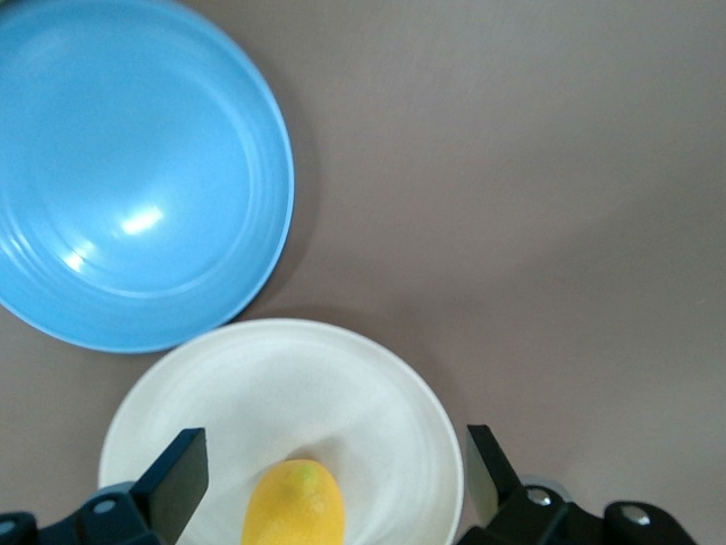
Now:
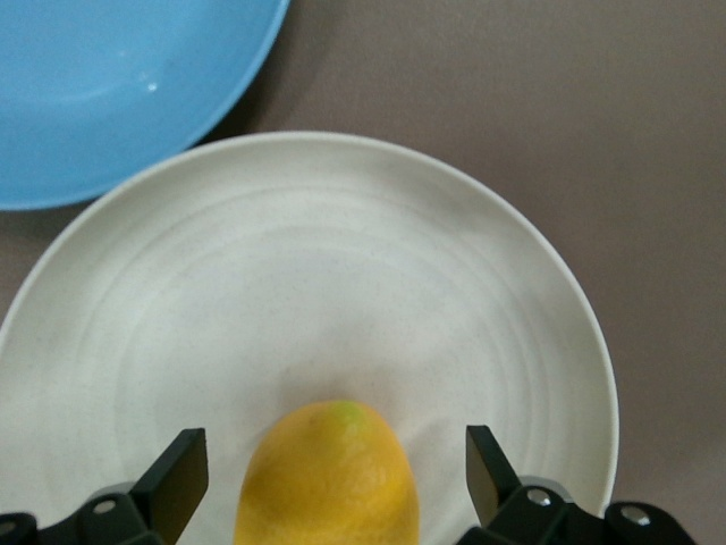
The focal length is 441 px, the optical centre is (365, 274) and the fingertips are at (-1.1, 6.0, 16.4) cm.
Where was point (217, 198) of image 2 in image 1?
[234, 342]
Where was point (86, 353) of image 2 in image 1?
[155, 424]
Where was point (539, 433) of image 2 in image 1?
[424, 480]
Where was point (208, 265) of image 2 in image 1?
[228, 375]
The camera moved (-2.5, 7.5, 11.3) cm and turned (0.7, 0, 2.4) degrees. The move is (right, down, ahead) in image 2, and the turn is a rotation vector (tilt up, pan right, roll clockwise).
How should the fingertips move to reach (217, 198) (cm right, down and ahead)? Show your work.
In image 1: (234, 342)
Lens distortion: small
Without the rotation = (234, 342) rotated by (-0.7, 0, -2.4) degrees = (237, 353)
Shift in y = 353 - 198 = 155 px
Pixels from centre = 353 - 274 = 79 px
Depth = (focal length * move down - pixels from centre * move ahead) / shift = (441 * 7.5 - 79 * 11.3) / 155 = (3307.5 - 892.7) / 155 = 2414.8 / 155 = 15.6 cm
Right of the camera = (x - centre x) * depth / focal length = (217 - 365) * 15.6 / 441 = -5.2 cm
Down from the camera = (y - centre y) * depth / focal length = (198 - 274) * 15.6 / 441 = -2.7 cm
From the fingertips = (right, down, depth) - fingertips = (-5.2, -2.7, 15.6) - (-1.1, 6.0, 16.4) = (-4.1, -8.7, -0.8) cm
If I closed now, would that point be between the fingertips? no
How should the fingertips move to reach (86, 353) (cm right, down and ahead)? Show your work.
In image 1: (155, 424)
Lens distortion: small
Without the rotation = (155, 424) rotated by (-0.7, 0, -2.4) degrees = (161, 439)
Shift in y = 439 - 353 = 86 px
Pixels from centre = 439 - 274 = 165 px
Depth = (focal length * move down - pixels from centre * move ahead) / shift = (441 * 7.5 - 165 * 11.3) / 86 = (3307.5 - 1864.5) / 86 = 1443 / 86 = 16.8 cm
Right of the camera = (x - centre x) * depth / focal length = (86 - 365) * 16.8 / 441 = -10.6 cm
Down from the camera = (y - centre y) * depth / focal length = (353 - 274) * 16.8 / 441 = 3.0 cm
From the fingertips = (right, down, depth) - fingertips = (-10.6, 3.0, 16.8) - (-1.1, 6.0, 16.4) = (-9.5, -3.0, 0.4) cm
If I closed now, would that point be between the fingertips? no
